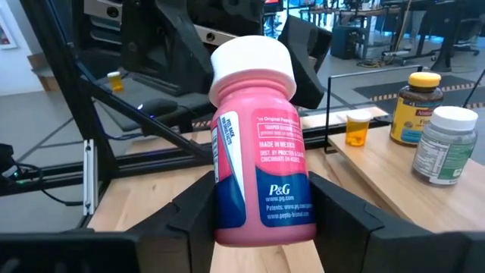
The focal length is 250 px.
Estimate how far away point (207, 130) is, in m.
0.755
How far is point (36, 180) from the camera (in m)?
0.564
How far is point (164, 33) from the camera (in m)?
0.142
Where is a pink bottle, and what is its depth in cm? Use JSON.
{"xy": [265, 205], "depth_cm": 7.9}
